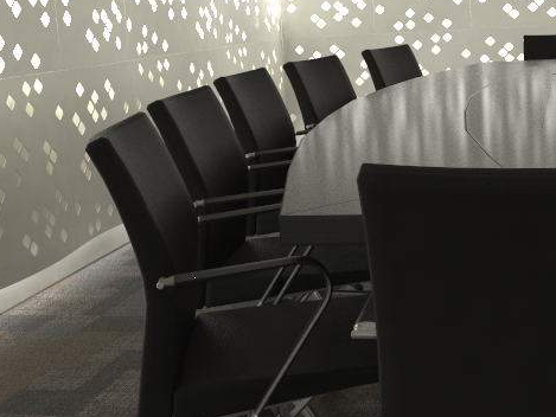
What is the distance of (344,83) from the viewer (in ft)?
12.5

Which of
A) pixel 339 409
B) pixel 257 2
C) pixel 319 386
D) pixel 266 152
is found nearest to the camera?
pixel 319 386

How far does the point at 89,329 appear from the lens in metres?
3.25

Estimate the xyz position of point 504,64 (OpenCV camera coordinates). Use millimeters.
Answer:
(942, -599, 4303)

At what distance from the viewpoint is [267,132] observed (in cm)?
310

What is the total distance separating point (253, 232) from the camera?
116 inches

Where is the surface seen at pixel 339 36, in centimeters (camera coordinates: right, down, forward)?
(38, -107, 647)

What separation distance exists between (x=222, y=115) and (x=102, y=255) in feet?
6.02

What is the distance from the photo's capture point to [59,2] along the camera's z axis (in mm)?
3774

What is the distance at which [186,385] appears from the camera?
161cm

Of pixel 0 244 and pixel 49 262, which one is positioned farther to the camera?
pixel 49 262

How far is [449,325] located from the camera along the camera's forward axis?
116 cm

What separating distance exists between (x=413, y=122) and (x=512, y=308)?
1294mm

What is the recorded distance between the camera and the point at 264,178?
301 centimetres

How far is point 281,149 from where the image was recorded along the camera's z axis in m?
2.83

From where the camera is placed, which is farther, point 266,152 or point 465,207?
point 266,152

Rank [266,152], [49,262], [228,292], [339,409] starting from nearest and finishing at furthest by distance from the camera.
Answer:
[228,292], [339,409], [266,152], [49,262]

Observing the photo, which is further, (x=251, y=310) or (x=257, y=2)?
(x=257, y=2)

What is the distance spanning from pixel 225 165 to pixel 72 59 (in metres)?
1.57

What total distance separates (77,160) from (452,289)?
293 centimetres

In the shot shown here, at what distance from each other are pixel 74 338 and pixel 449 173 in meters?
2.28

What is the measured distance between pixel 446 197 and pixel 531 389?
0.80 feet

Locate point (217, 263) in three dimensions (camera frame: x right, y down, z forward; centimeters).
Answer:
(-13, 12, 236)
